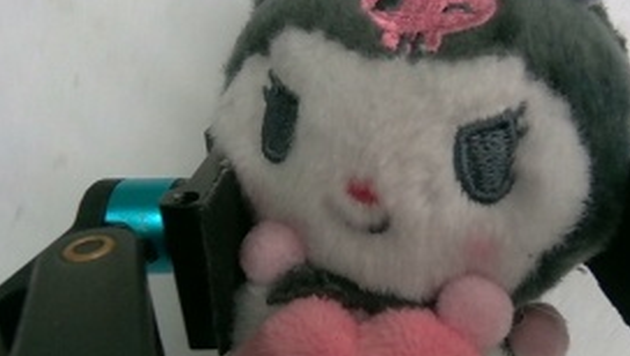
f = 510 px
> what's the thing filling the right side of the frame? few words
a plush character toy
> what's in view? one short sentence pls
A dark grey and white plush toy with pink details, next to black hardware with a teal metallic part, against a pale background.
> Estimate depth: the plush toy near (418, 183).
approx. 2.8 inches
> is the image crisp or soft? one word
Soft
